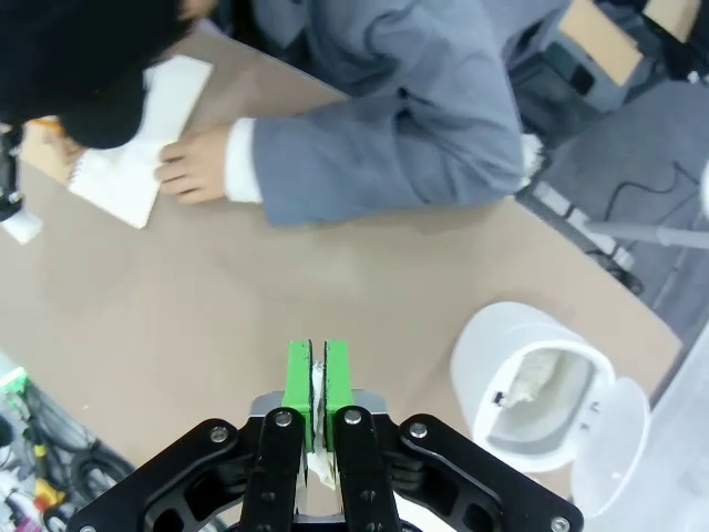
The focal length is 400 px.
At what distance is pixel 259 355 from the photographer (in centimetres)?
46.4

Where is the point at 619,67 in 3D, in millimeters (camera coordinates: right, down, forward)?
(684, -539, 778)

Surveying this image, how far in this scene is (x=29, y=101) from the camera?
17.2 cm

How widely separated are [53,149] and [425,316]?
0.548 meters

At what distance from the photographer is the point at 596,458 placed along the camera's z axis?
0.276 metres

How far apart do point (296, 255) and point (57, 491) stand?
89.8 cm

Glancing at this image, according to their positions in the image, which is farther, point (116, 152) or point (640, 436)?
point (116, 152)

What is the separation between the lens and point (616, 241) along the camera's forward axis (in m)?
1.243

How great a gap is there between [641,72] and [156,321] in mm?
1490

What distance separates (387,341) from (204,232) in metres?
0.245

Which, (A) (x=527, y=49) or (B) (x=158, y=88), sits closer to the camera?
(B) (x=158, y=88)

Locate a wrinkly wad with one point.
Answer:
(521,382)

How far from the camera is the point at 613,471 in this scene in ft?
0.771

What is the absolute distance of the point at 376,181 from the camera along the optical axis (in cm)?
36.6

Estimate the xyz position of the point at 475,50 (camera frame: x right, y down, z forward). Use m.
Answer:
(0.101, -0.188, 0.290)

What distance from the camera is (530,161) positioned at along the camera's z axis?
114.4cm

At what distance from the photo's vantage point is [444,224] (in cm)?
42.5

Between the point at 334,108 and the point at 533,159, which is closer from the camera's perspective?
the point at 334,108
